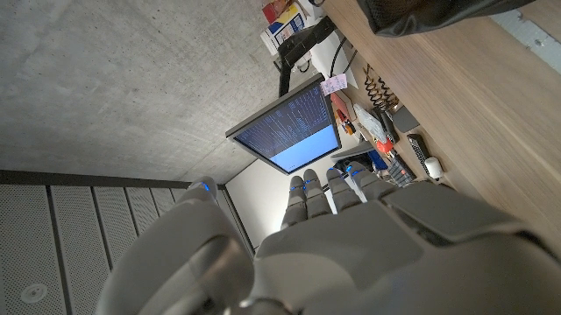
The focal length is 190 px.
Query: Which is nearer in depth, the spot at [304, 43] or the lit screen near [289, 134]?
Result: the spot at [304, 43]
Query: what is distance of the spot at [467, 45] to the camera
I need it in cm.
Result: 23.5 centimetres
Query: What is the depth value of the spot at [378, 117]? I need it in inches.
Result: 29.5 inches
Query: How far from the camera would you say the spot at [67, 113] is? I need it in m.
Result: 0.943 metres
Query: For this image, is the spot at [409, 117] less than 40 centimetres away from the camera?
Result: no
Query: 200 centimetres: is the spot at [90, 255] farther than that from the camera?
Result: no
